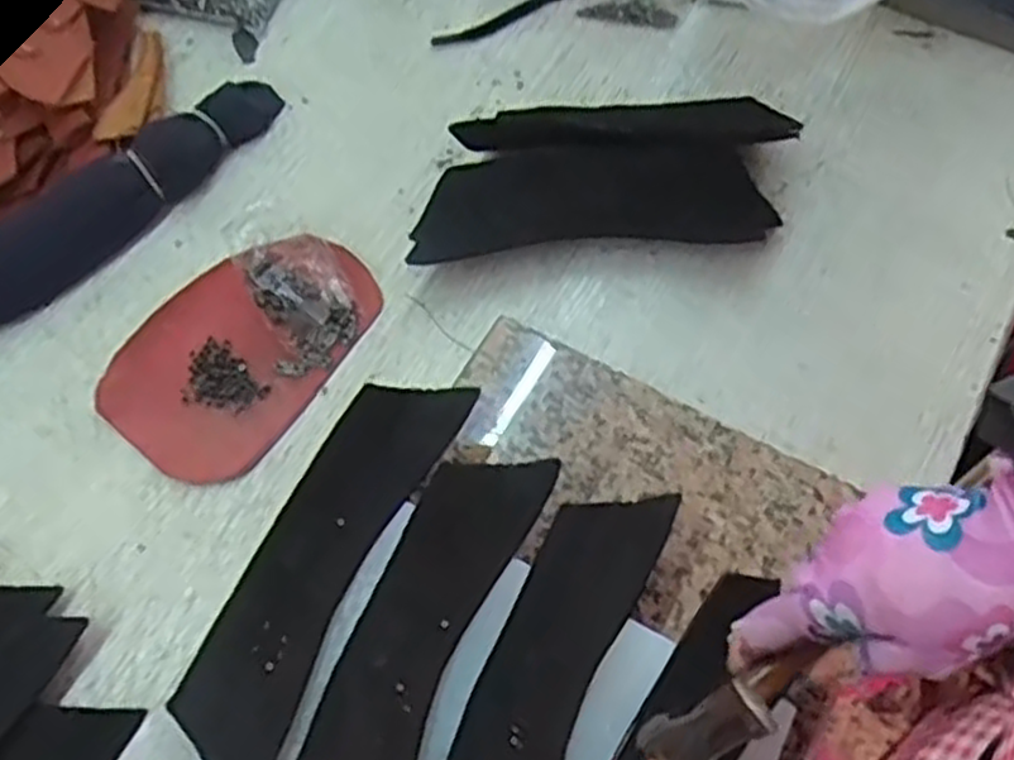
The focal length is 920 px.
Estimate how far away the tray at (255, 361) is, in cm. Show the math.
Edges: (336, 244), (142, 457)
Physical span ≈ 19.7 cm
Apparent span = √((336 − 142)² + (457 − 244)²) = 288 px
Distance = focal length × physical span ÷ apparent span = 920 × 19.7 ÷ 288 = 62.9 cm
